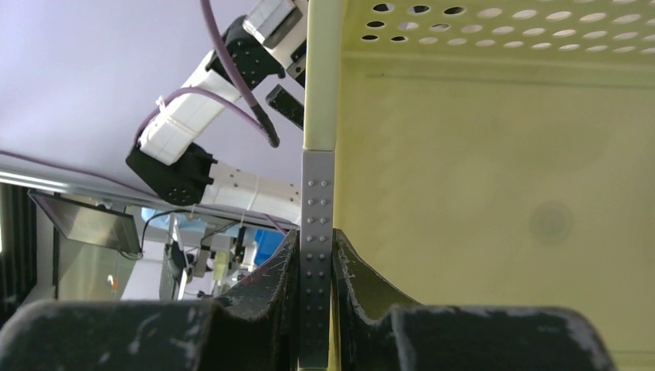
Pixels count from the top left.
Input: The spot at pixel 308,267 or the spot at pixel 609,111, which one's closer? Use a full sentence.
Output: The spot at pixel 609,111 and the spot at pixel 308,267 differ in depth, and the closer of them is the spot at pixel 308,267.
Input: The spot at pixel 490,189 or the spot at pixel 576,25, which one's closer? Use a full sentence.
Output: The spot at pixel 576,25 and the spot at pixel 490,189 differ in depth, and the closer of them is the spot at pixel 576,25.
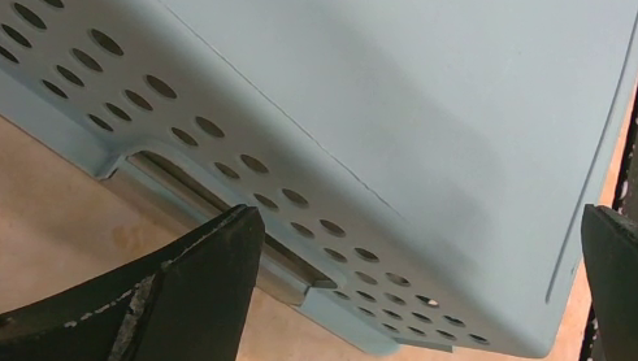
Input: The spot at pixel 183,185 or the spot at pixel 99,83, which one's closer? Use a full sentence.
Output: The spot at pixel 99,83 and the spot at pixel 183,185 differ in depth, and the closer of them is the spot at pixel 99,83.
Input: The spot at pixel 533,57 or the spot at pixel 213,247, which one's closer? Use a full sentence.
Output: The spot at pixel 213,247 and the spot at pixel 533,57 differ in depth, and the closer of them is the spot at pixel 213,247.
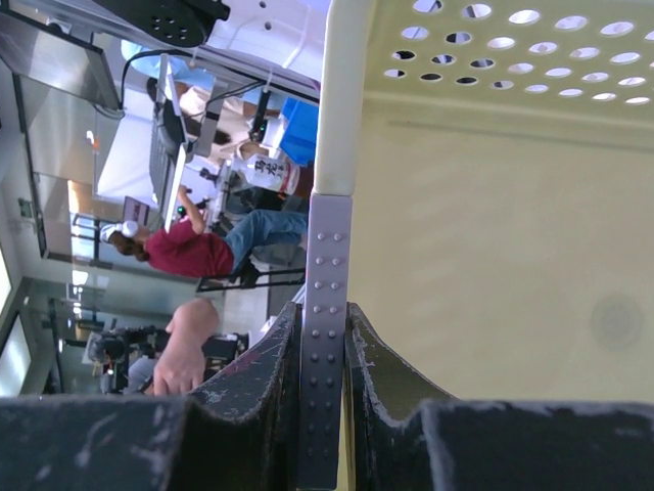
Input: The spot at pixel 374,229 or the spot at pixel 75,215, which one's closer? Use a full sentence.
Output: The spot at pixel 75,215 and the spot at pixel 374,229 differ in depth, and the closer of them is the spot at pixel 374,229.
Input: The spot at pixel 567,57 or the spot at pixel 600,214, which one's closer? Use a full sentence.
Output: The spot at pixel 600,214 and the spot at pixel 567,57 differ in depth, and the closer of them is the spot at pixel 567,57.
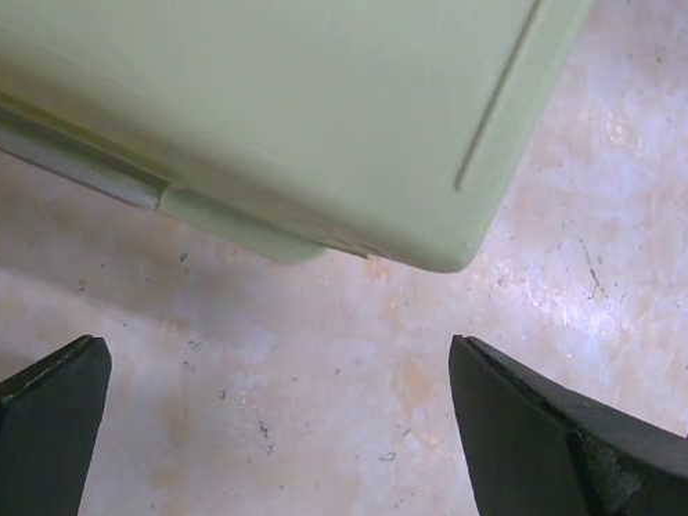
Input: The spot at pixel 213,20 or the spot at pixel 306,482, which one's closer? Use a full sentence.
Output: The spot at pixel 306,482 and the spot at pixel 213,20 differ in depth, and the closer of them is the spot at pixel 213,20.
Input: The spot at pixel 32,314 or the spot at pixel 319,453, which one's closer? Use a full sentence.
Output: The spot at pixel 319,453 and the spot at pixel 32,314 differ in depth, and the closer of them is the spot at pixel 32,314.
